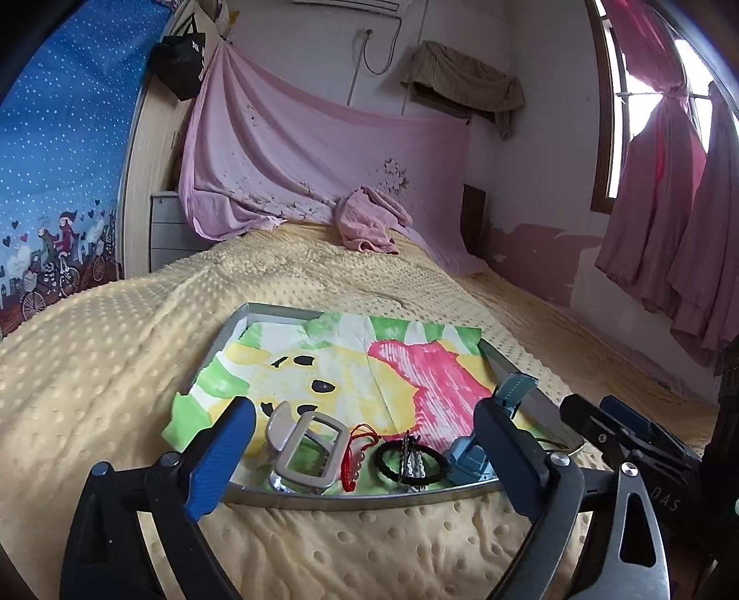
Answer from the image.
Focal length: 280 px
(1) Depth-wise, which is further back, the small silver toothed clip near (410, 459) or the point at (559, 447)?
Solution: the point at (559, 447)
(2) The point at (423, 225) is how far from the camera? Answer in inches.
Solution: 63.3 inches
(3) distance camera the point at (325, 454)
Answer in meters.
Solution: 0.188 meters
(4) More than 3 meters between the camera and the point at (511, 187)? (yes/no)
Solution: no
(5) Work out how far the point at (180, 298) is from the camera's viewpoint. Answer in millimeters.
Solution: 331 millimeters
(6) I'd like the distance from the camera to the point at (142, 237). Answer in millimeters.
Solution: 985 millimeters
